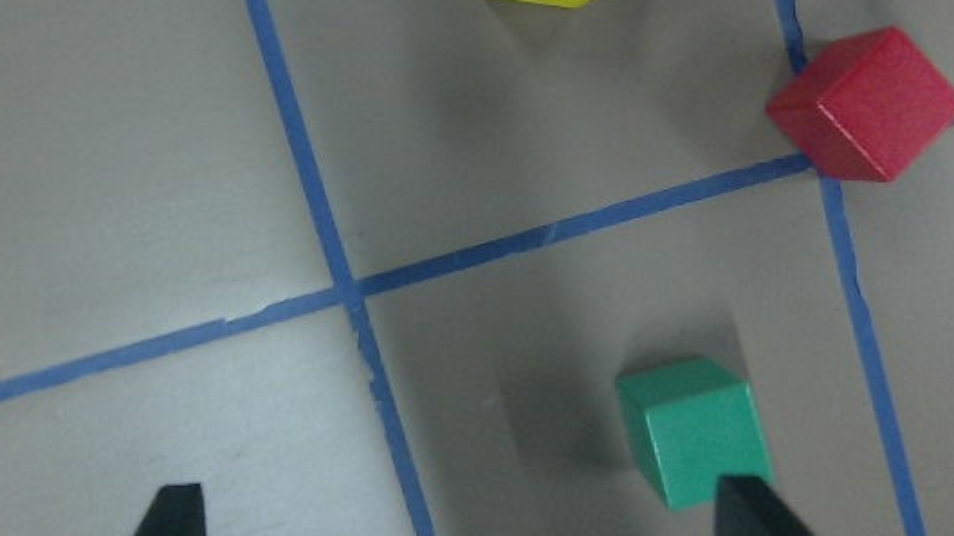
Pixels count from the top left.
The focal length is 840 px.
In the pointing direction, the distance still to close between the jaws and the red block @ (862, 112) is 20.7 cm.
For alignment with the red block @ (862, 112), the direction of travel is right.
